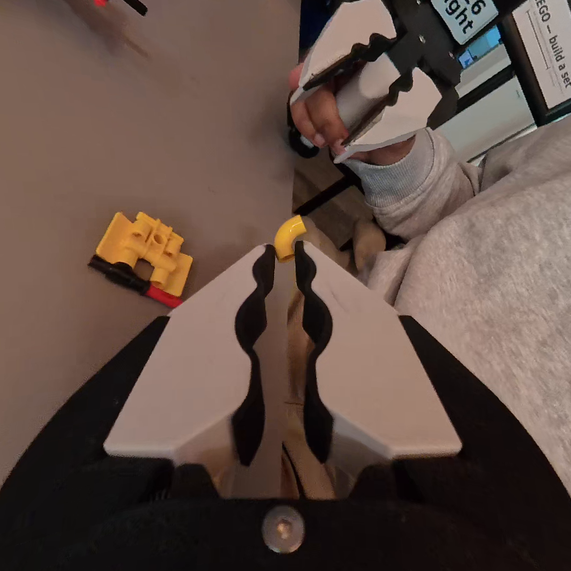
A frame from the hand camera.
| the spot at (98,63) z distance from camera | 7.4 inches |
| sensor-to-spot at (173,375) distance | 3.1 inches |
| the spot at (173,375) ↔ the spot at (144,233) distance | 3.9 inches |
